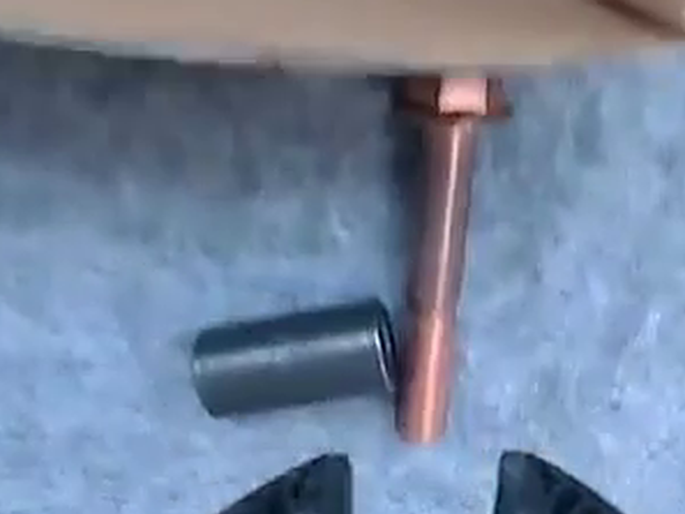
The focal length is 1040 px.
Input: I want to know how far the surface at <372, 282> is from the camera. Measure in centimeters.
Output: 19.9
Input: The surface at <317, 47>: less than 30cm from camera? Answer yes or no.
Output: Yes.
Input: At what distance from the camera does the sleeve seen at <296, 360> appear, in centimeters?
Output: 19.2
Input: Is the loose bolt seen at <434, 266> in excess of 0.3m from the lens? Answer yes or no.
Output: No.
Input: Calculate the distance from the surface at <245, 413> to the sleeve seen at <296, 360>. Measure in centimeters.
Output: 2.8
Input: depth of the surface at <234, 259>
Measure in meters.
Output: 0.204
